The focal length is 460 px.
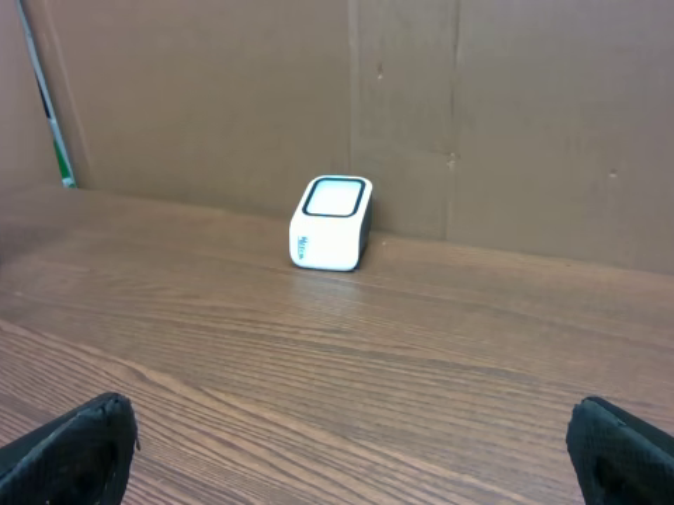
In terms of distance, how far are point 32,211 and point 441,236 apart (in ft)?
2.411

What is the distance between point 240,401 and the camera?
0.372 m

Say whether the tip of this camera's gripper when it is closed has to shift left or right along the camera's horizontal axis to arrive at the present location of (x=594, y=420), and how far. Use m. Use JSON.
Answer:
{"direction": "right", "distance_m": 0.045}

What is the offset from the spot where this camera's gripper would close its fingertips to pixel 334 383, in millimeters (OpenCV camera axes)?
(-5, 77, 293)

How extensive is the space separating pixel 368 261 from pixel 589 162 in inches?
11.58

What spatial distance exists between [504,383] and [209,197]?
0.624 metres

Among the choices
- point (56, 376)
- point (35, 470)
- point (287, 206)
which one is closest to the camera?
point (35, 470)

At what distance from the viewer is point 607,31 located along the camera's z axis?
472mm

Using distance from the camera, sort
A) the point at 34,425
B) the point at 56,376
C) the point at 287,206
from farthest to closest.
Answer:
the point at 287,206
the point at 56,376
the point at 34,425

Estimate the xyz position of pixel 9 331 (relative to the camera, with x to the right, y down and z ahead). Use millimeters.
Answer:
(-339, 82, 483)

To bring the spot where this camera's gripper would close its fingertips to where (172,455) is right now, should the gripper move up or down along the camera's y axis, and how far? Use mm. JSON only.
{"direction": "down", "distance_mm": 110}

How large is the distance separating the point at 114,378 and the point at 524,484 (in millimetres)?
341

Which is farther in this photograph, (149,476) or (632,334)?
(632,334)

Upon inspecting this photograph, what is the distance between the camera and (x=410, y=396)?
1.210 ft

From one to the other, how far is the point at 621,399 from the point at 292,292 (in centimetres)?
34.0

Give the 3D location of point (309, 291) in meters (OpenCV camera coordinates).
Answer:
(-0.031, 0.045, 0.536)

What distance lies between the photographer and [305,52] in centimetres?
63.7

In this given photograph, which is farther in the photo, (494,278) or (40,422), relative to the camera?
(494,278)

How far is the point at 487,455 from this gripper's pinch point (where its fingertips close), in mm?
262

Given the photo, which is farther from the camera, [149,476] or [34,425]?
[34,425]

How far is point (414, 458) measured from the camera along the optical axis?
12.36 inches

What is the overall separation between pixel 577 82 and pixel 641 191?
0.148 meters

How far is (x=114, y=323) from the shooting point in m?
0.490

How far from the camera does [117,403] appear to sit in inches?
3.58

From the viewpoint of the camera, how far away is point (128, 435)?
0.313 ft

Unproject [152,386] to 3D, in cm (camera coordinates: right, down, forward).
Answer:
(-15.8, 11.5, 39.6)

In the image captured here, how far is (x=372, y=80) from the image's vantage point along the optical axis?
2.000 ft
